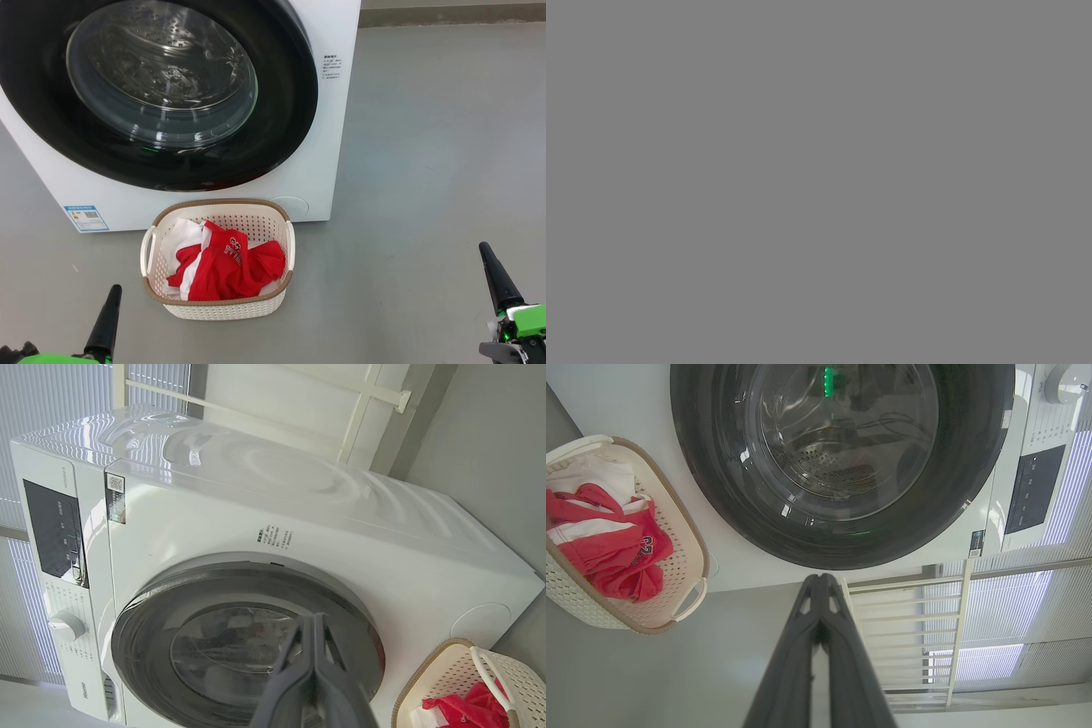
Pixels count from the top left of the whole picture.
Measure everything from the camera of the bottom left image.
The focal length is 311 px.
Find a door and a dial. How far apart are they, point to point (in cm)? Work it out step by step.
Door: pixel (153, 630), depth ≈ 47.7 cm
Dial: pixel (64, 623), depth ≈ 51.1 cm
Difference across the image ≈ 16.5 cm
Depth difference = 51.1 - 47.7 = 3.4 cm
Total distance = sqrt(difference across the image^2 + depth difference^2) = sqrt(16.5^2 + 3.4^2) = 16.8 cm
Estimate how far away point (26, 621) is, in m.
1.640
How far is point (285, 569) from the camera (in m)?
0.410
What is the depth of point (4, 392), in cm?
110.6
